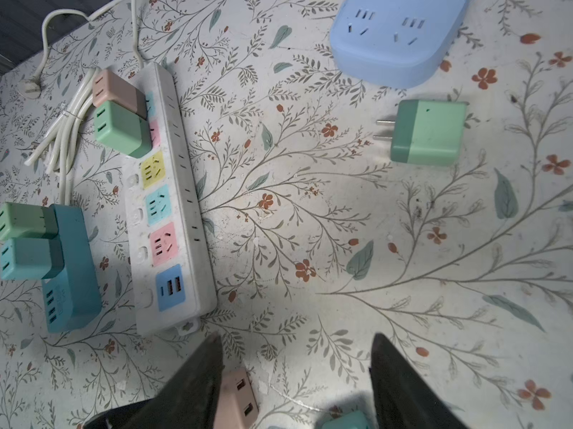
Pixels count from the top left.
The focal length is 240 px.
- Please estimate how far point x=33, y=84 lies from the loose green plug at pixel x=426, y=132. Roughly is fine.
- 69 cm
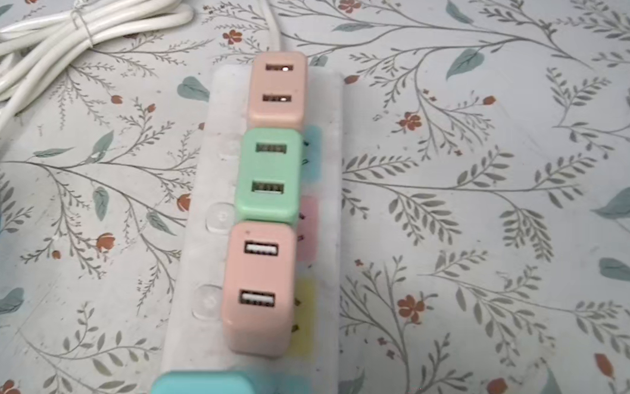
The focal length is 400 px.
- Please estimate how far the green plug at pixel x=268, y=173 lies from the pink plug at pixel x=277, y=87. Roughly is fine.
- 4 cm
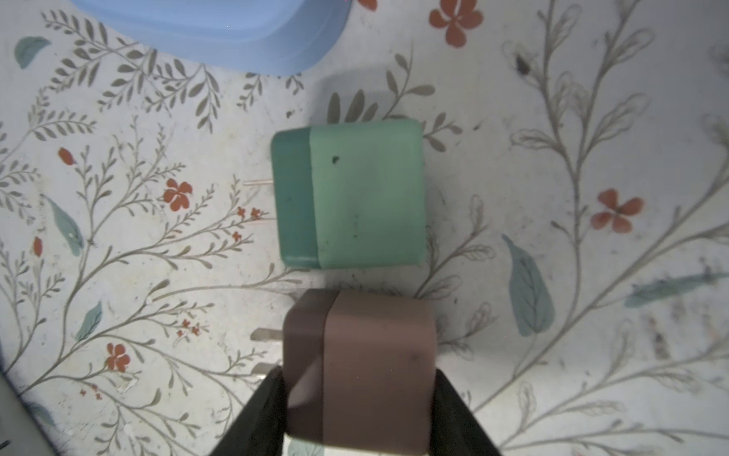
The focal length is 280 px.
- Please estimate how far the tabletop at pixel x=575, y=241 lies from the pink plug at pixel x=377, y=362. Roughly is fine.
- 8 cm
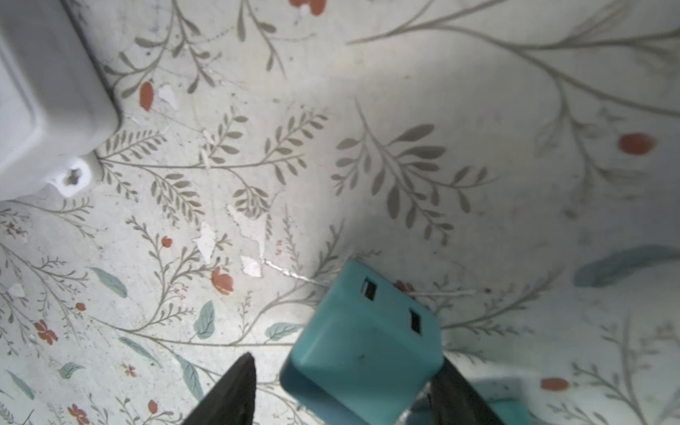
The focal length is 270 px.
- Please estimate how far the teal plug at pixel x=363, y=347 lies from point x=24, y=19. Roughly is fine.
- 16 cm
